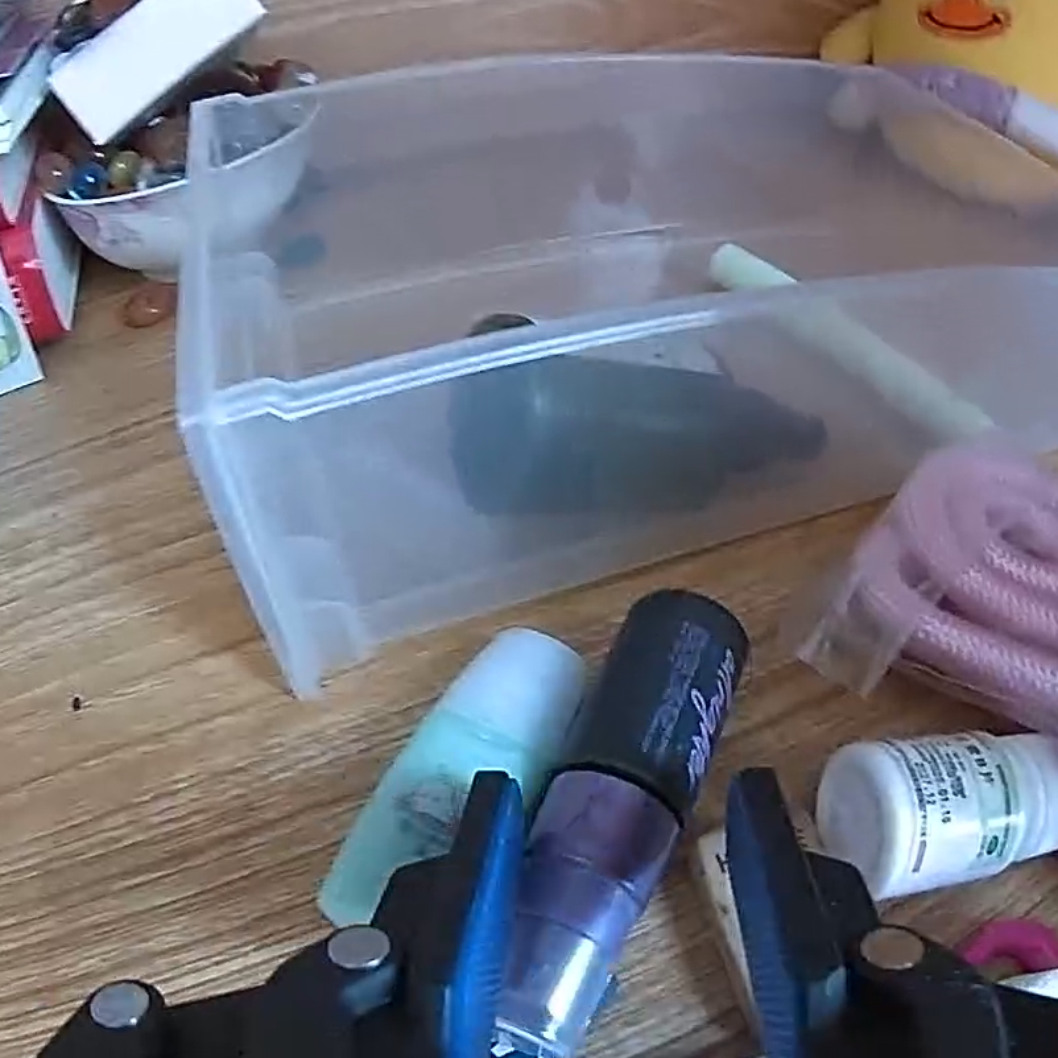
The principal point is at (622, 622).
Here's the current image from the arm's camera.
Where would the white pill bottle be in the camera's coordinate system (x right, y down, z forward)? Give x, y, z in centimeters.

5.4, 3.6, 12.7

